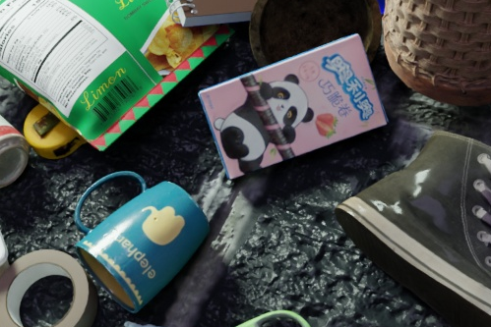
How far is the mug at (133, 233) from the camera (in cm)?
81.3
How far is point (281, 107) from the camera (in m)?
0.815
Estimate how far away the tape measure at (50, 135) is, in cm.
92.2
